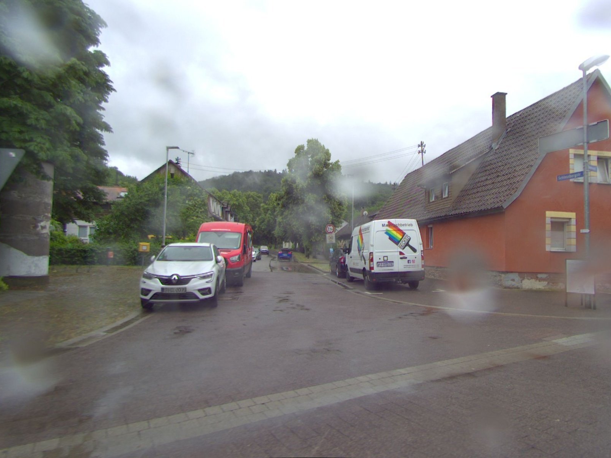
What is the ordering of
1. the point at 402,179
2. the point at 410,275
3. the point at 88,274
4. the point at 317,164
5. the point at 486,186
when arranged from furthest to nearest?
the point at 317,164 > the point at 402,179 > the point at 486,186 > the point at 88,274 > the point at 410,275

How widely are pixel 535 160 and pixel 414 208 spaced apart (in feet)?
30.0

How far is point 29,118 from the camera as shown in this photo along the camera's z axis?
915cm

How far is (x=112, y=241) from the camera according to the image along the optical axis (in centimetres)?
2146

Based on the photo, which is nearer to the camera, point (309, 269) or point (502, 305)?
point (502, 305)

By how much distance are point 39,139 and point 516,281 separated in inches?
597

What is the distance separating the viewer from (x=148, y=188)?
80.0 feet

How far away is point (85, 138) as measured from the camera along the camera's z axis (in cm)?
1397

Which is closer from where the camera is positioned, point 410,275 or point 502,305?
point 502,305

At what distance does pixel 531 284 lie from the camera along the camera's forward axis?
13.5 meters

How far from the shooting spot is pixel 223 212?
47.1 metres

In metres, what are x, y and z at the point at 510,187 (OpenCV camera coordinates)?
(7.45, -1.45, 13.50)

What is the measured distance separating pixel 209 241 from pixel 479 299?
25.6 ft

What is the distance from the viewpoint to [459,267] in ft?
53.4

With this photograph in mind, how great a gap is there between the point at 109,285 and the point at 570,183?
654 inches

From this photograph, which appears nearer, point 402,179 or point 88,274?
point 88,274

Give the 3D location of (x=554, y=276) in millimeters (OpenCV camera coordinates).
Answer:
(9152, 1684, 13628)

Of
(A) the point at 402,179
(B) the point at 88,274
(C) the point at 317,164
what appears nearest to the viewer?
(B) the point at 88,274

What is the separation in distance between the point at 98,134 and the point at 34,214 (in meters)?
3.52

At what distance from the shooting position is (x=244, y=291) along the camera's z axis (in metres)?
11.8

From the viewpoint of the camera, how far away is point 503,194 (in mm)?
13565

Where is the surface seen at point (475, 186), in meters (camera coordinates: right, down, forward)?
(7.52, -1.80, 16.48)

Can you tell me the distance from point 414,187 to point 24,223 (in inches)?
854
